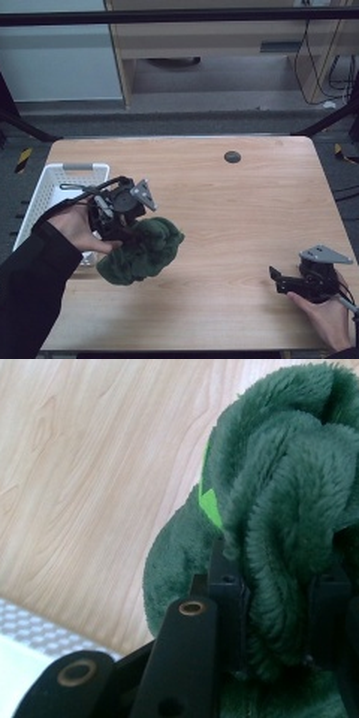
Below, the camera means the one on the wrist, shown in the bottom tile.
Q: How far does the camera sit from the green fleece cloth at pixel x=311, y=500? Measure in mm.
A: 73
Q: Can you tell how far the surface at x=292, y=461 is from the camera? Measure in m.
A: 0.074
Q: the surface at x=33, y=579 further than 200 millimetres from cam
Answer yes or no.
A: Yes.
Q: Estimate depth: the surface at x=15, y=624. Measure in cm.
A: 29.5
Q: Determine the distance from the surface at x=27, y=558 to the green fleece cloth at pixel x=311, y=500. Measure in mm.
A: 334
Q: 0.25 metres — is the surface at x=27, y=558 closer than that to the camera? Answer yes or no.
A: No.
